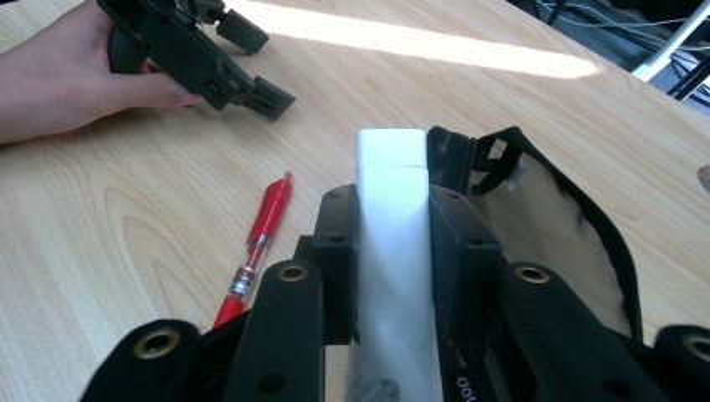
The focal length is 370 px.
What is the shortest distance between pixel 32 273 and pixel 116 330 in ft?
0.205

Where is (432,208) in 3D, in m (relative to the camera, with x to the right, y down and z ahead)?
(0.021, 0.002, 0.097)

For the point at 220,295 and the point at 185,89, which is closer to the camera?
the point at 220,295

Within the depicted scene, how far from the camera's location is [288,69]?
329 millimetres

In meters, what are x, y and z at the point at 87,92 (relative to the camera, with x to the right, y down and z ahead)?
(-0.165, -0.066, 0.223)

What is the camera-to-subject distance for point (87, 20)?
0.230m

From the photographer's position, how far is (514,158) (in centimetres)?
23.7

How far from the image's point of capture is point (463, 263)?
75mm

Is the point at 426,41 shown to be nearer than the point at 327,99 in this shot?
No

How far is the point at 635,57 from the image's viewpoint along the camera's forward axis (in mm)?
1557

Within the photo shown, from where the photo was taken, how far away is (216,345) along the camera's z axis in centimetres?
6.4

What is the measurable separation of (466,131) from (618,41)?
5.990ft

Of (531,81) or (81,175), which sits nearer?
(81,175)

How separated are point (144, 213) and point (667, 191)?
401mm

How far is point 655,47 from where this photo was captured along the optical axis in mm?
1562

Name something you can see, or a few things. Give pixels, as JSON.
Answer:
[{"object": "open black pouch", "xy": [553, 208]}]

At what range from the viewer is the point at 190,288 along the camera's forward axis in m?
0.211
